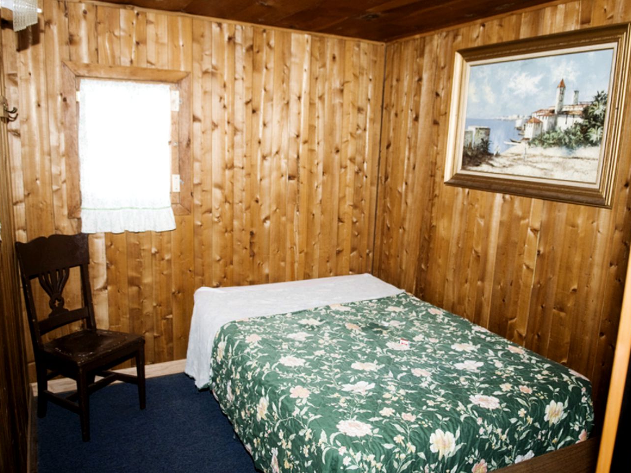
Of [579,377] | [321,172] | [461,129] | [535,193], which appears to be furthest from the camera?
[321,172]

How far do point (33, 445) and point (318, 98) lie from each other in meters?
2.88

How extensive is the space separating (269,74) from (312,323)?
1837 mm

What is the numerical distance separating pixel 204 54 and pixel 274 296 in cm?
171

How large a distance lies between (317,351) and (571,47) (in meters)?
2.05

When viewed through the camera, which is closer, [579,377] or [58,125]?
[579,377]

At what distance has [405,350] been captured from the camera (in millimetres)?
2593

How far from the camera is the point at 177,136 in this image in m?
3.40

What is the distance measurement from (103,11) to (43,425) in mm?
2511

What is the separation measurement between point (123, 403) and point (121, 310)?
0.62m

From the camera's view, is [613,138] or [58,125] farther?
[58,125]

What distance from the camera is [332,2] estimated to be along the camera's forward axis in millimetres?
2840

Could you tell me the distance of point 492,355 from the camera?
8.31 feet

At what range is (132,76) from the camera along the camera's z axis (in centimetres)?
321

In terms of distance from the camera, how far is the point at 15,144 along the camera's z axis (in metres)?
2.98

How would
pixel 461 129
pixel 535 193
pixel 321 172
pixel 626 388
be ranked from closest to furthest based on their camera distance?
pixel 626 388 < pixel 535 193 < pixel 461 129 < pixel 321 172

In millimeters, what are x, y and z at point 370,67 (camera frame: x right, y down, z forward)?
(432, -1331, 3881)

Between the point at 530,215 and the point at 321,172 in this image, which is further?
the point at 321,172

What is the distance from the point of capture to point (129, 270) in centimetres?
341

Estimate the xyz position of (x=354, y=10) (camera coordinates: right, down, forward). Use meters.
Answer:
(0.23, -1.37, 3.00)

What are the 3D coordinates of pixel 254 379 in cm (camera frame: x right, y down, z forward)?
(-29, 68, 234)

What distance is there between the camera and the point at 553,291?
2.71 meters

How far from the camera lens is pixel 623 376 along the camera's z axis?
2.06 ft
